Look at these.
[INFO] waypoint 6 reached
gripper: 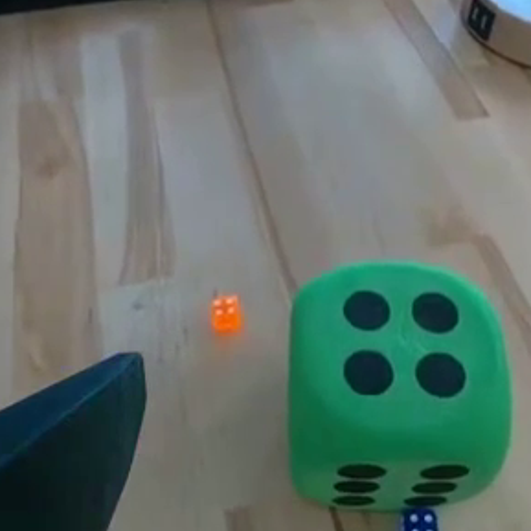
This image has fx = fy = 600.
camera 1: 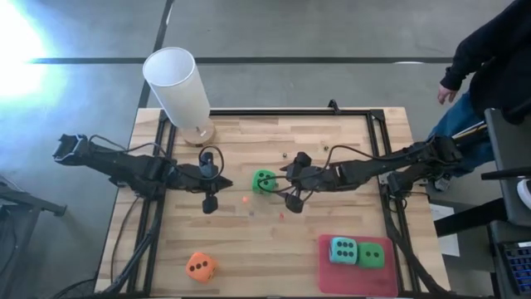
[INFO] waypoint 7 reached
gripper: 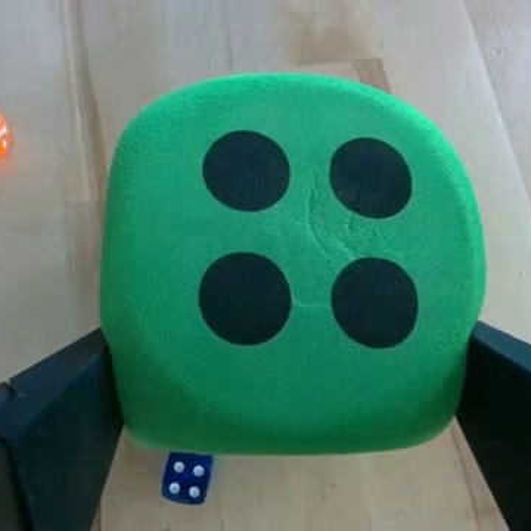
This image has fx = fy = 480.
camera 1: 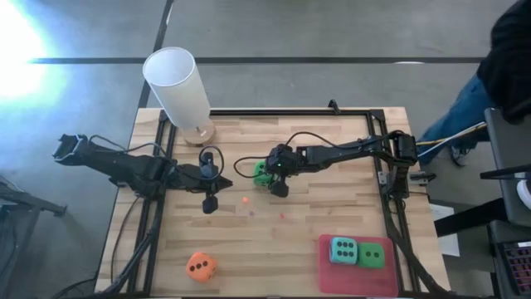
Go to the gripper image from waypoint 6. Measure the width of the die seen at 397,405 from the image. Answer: Somewhere near 7.7 centimeters.
